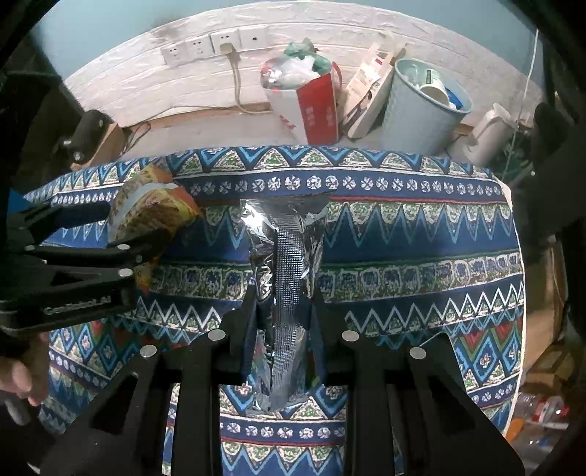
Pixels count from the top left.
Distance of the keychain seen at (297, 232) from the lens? can't see any keychain
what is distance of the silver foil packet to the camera approx. 0.090m
